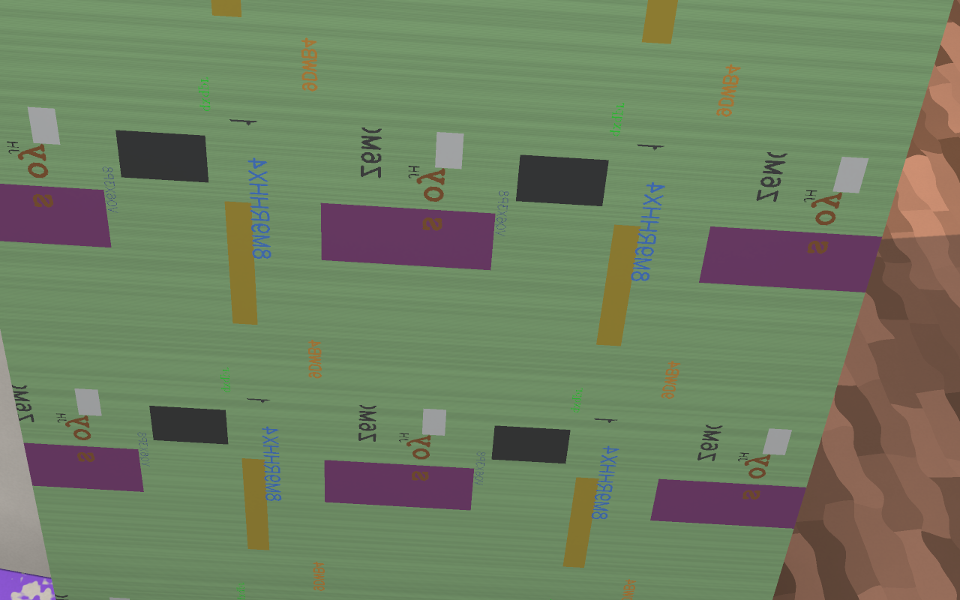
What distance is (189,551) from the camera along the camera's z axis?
0.442m

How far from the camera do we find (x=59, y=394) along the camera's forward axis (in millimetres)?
401

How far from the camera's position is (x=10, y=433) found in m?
0.444

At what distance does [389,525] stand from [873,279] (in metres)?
0.256

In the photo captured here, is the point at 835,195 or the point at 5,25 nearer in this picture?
the point at 5,25

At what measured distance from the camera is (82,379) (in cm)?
39.7

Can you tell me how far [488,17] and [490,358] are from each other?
9.6 centimetres

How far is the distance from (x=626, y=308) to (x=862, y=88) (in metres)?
0.077

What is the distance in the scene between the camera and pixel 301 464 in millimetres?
416

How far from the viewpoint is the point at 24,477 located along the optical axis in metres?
0.456

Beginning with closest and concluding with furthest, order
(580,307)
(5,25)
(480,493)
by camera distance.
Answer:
1. (5,25)
2. (580,307)
3. (480,493)

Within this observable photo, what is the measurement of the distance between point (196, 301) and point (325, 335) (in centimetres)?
3.1

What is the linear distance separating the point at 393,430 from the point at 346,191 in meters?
0.078

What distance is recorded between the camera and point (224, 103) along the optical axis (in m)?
0.338

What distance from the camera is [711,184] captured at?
13.75 inches

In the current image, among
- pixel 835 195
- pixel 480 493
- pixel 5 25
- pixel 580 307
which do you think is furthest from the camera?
pixel 480 493

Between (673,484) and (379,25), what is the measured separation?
15.5 centimetres

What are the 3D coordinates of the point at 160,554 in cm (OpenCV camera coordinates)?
(-8.7, 7.0, 44.4)

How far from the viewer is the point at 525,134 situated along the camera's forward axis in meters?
0.341

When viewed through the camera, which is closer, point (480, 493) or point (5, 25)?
point (5, 25)

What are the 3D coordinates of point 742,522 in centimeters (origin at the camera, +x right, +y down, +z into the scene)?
(6.9, 5.9, 42.8)

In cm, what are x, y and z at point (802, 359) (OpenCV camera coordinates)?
(7.7, 1.4, 38.5)

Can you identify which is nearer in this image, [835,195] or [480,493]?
[835,195]
